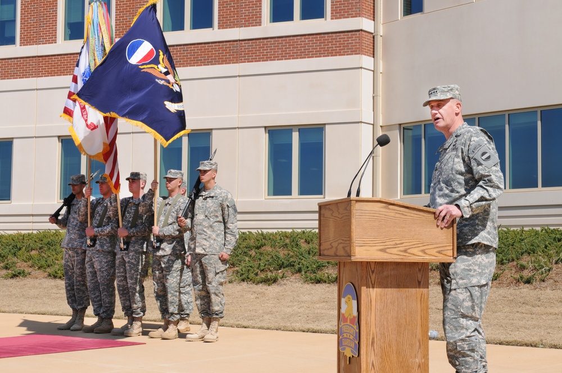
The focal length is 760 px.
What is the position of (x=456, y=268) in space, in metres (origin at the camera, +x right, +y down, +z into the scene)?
(1.23, 0.57, 5.37)

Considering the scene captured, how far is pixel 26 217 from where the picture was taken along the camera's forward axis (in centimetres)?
2245

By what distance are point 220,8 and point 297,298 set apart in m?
9.52

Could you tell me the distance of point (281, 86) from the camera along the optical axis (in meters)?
20.1

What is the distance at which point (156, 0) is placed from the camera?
11.4 meters

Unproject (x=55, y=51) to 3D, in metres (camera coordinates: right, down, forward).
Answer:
(-6.62, -3.97, 22.45)

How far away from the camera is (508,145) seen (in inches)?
708

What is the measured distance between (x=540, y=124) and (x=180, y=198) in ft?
33.3

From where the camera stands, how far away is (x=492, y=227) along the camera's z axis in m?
5.48

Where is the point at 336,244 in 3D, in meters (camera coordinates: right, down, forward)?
(0.38, 0.40, 5.29)

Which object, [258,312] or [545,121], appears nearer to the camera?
[258,312]

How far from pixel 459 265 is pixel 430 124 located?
46.7 ft

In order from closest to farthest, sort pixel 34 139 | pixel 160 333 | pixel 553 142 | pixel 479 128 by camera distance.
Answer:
pixel 479 128 < pixel 160 333 < pixel 553 142 < pixel 34 139

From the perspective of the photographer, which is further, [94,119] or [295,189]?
[295,189]

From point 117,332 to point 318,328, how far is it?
3041 millimetres

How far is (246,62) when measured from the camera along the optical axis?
2047cm

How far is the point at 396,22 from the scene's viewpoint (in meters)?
19.8

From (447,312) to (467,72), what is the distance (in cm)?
1396

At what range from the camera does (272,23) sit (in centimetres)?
2052

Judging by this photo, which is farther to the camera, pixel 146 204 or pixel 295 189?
pixel 295 189

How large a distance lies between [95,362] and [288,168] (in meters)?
12.2

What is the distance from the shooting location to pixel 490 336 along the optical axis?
1075 cm

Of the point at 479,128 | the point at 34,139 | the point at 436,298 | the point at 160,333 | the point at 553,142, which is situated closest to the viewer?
the point at 479,128
